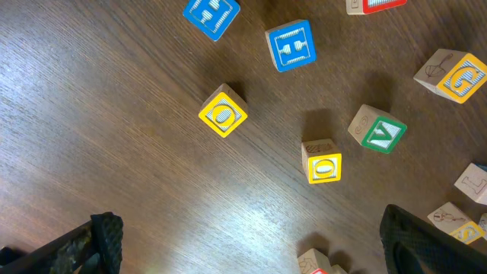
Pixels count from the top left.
Q1. Find the depth of the green-edged block located at (388, 129).
A1. 211 mm.

Q2. How wide must the gripper open to fit around the blue block located at (290, 38)?
A2. 32 mm.

Q3. Does the blue block located at (290, 38) or the yellow-faced wooden block located at (320, 151) sit farther from the camera?
A3. The yellow-faced wooden block.

Q4. Let me check the distance from the blue block located at (290, 38) to the green-edged block located at (388, 129).
A4. 116 mm.

